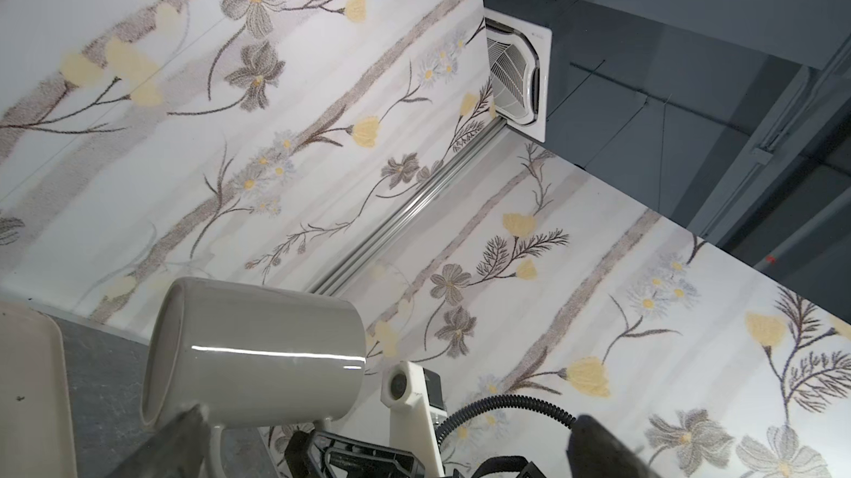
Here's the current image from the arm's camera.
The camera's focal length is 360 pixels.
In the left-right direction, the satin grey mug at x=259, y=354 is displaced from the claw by 66 millimetres to the left.
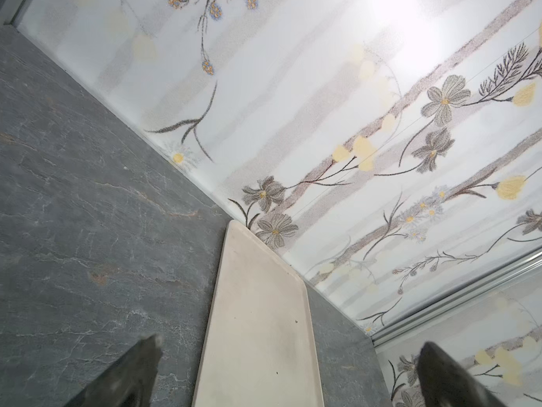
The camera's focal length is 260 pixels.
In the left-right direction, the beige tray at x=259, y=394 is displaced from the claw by 38 millimetres to the left.
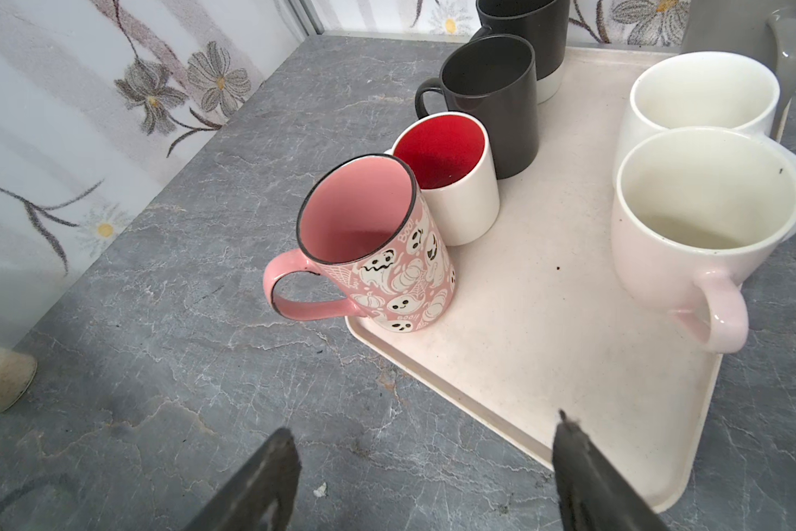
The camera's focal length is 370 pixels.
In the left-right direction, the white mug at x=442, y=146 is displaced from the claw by 22 millimetres to the right.
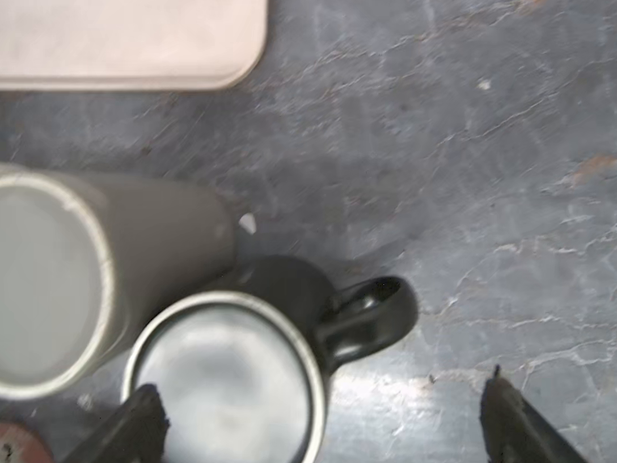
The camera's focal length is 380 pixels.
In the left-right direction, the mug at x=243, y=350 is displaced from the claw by 27 millimetres to the left.
